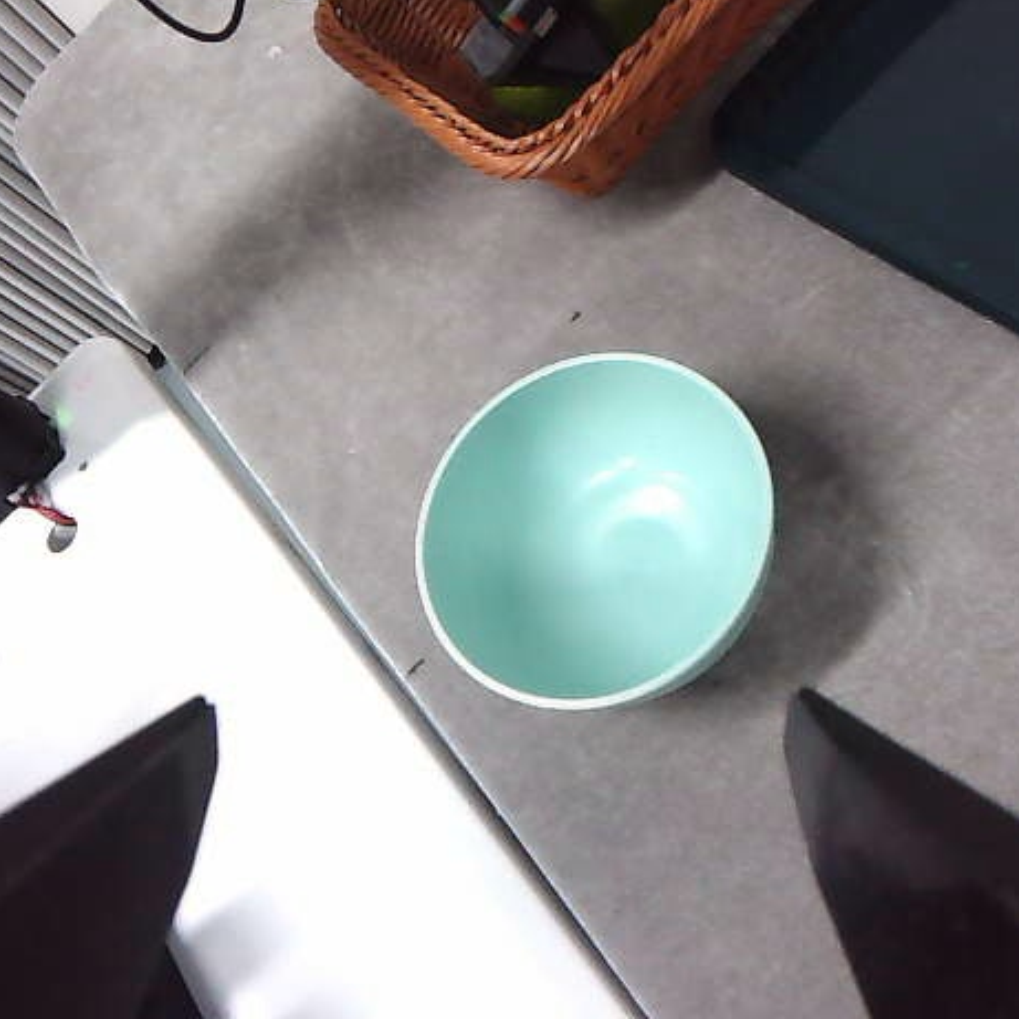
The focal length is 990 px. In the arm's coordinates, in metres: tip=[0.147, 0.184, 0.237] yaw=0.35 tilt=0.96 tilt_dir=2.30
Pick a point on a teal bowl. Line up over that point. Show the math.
Teal bowl: pixel (595, 527)
Spot straight below the gripper: (841, 899)
Offset right in the picture ≈ -0.067 m
Offset up in the picture ≈ 0.130 m
Picture right, in the arm's axes = (cos(yaw), sin(yaw)) = (cos(0.35), sin(0.35)) = (0.939, 0.343)
Picture up, in the arm's axes = (-sin(yaw), cos(yaw)) = (-0.343, 0.939)
Move = offset right * picture right + offset up * picture up = -0.067 * (0.939, 0.343) + 0.130 * (-0.343, 0.939) = (-0.108, 0.099) m
Target = tip + move = (0.147, 0.184) + (-0.108, 0.099) = (0.039, 0.283) m
Distance to move = sqrt((-0.108)^2 + 0.099^2) = 0.147 m
Already lined up (within 0.02 m)? 0.147 >= 0.02, so no
